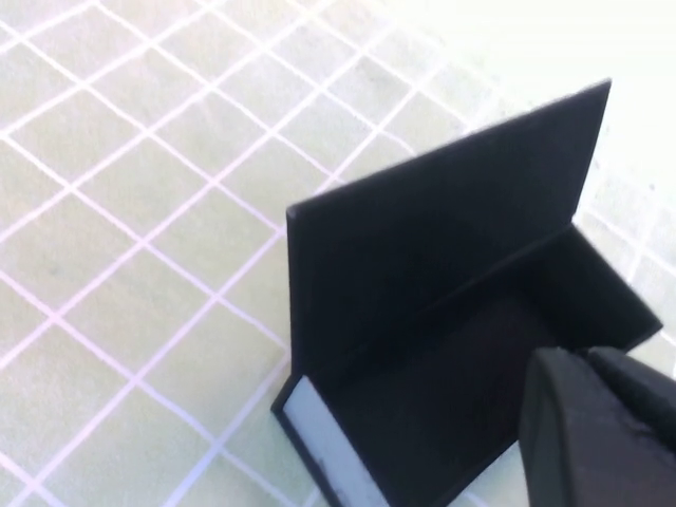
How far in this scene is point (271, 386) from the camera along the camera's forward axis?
25.3cm

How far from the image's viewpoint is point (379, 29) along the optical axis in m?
0.384

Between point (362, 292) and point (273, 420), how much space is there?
64 mm

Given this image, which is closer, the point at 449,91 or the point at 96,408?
the point at 96,408

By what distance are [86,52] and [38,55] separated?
22mm

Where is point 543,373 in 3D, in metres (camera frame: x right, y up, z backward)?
(0.032, -0.017, -0.099)

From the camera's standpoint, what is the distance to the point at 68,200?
272mm

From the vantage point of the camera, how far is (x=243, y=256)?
28.2 cm

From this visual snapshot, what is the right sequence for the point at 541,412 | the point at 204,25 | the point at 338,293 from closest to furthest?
1. the point at 541,412
2. the point at 338,293
3. the point at 204,25

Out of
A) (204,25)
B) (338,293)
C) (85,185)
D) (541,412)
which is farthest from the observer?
(204,25)

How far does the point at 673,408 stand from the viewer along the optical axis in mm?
86

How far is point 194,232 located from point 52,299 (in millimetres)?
64

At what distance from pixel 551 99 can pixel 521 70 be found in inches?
1.08

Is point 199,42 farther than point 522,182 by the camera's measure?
Yes

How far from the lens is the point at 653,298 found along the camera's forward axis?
13.19 inches

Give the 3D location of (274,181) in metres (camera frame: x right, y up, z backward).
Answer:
(-0.029, 0.039, -0.310)

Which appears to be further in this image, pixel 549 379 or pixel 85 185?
pixel 85 185

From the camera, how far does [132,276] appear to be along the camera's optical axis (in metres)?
0.262

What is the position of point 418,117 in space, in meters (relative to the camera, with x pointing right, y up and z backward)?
(0.047, 0.080, -0.354)

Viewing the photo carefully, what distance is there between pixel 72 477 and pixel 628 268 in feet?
0.928

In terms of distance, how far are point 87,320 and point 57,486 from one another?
0.203ft

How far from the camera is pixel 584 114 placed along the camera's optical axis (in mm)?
259

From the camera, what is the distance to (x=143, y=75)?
316mm
